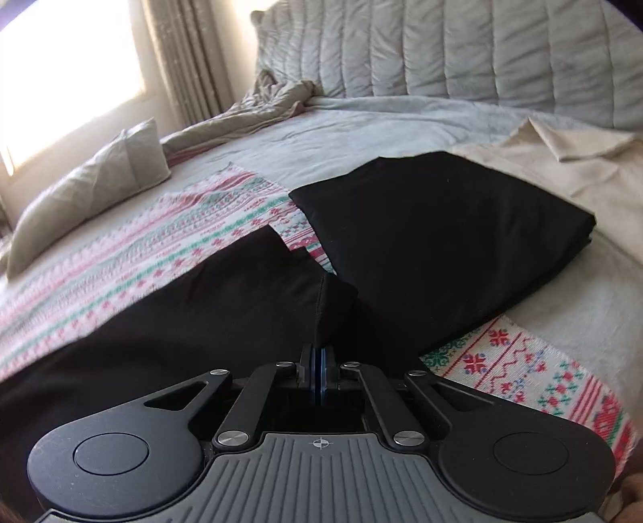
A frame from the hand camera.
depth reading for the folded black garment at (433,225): 26.0 centimetres
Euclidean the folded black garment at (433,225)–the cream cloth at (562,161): 28.6 centimetres
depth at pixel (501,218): 24.1 centimetres
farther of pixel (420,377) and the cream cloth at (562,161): The cream cloth at (562,161)
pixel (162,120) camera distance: 183.1 centimetres
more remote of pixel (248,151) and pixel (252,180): Pixel (248,151)
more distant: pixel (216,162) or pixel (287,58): Pixel (287,58)
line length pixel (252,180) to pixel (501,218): 41.1 centimetres
